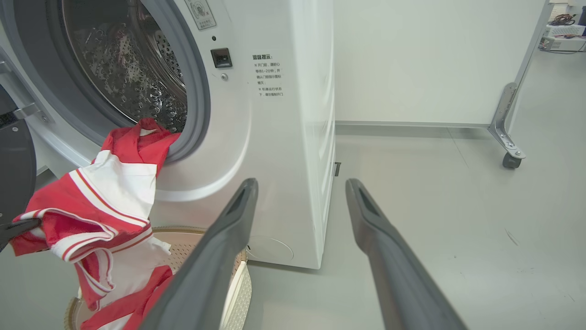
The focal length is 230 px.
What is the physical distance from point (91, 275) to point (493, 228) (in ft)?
2.711

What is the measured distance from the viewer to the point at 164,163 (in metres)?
0.391

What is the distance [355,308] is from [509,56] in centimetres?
87.9

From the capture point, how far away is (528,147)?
2.556ft

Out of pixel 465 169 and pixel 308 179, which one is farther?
pixel 465 169

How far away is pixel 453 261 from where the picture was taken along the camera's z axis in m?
0.505

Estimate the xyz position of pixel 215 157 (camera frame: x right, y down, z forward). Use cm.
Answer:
(-12.5, -4.0, 36.5)

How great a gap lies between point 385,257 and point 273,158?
0.261 m

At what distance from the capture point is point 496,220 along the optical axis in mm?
570

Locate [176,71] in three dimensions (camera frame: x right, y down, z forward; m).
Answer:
(-0.330, -0.317, 0.634)

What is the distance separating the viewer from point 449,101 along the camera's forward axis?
78.1 centimetres

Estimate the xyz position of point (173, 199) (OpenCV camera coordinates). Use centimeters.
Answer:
(-22.4, 3.2, 42.3)

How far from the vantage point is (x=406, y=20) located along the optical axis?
67.4 cm

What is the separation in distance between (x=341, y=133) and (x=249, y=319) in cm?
82.6

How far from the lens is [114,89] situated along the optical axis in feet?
1.630

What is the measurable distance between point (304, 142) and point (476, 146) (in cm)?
86.6

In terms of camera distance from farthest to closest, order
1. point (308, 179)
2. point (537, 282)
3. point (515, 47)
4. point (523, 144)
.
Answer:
point (523, 144) > point (515, 47) > point (537, 282) > point (308, 179)

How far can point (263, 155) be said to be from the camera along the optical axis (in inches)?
12.50

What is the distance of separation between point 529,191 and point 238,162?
83.3cm

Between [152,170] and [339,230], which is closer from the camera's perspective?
[152,170]

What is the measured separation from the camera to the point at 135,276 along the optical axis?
14.01 inches

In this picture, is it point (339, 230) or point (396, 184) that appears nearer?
point (339, 230)

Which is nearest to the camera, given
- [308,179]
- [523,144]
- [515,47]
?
[308,179]
